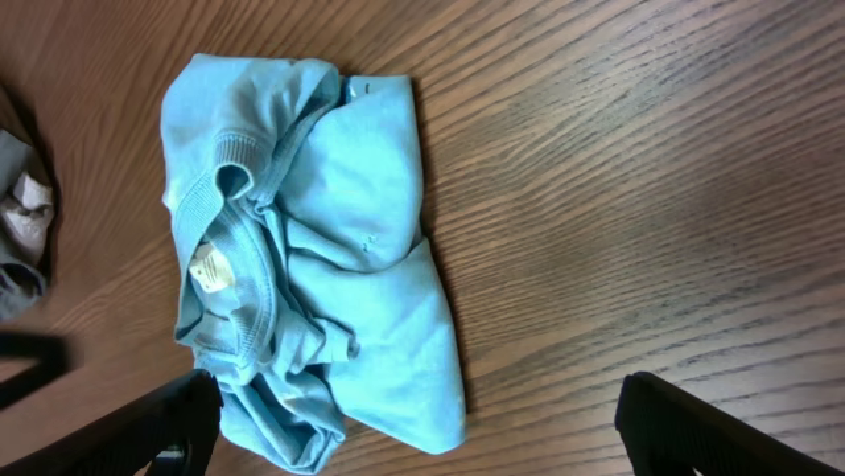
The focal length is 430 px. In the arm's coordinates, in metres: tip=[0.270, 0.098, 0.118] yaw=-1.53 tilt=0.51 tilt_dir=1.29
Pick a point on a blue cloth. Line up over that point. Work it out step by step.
Blue cloth: at (321, 335)
Spot straight below the gripper: (546, 246)
Offset right in the image ~ -0.104 m
Offset up in the image ~ -0.054 m
Image right, in the arm's axes = (cos(yaw), sin(yaw)) = (cos(-1.53), sin(-1.53)) = (0.041, -0.999)
Image up, in the arm's axes = (-sin(yaw), cos(yaw)) = (0.999, 0.041)
Move = offset right * image right + offset up * image up = -0.104 * (0.041, -0.999) + (-0.054) * (0.999, 0.041) = (-0.058, 0.102) m
New position = tip + move = (0.270, 0.098) + (-0.058, 0.102) = (0.212, 0.200) m
Distance to move = sqrt((-0.058)**2 + 0.102**2) = 0.117 m
Already lined up (within 0.02 m)? 0.117 >= 0.02, so no
